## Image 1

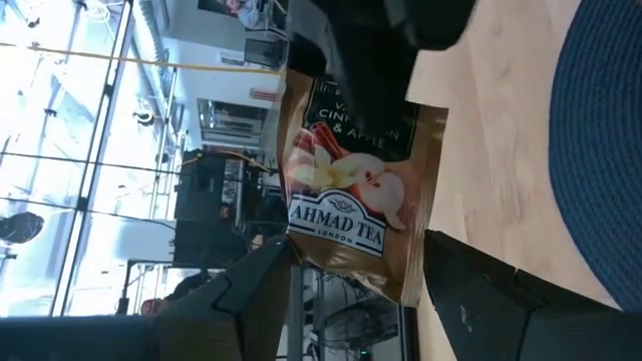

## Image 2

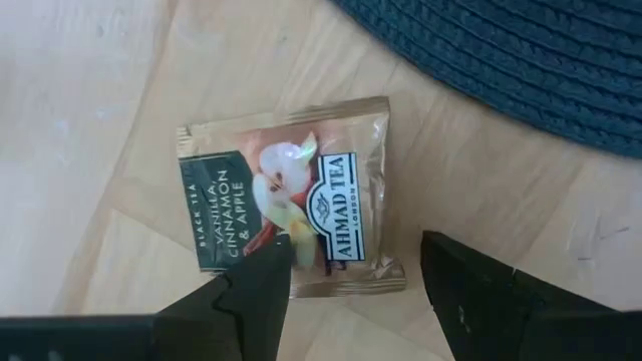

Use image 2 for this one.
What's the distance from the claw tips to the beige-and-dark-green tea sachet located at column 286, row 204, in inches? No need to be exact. ~1 inch
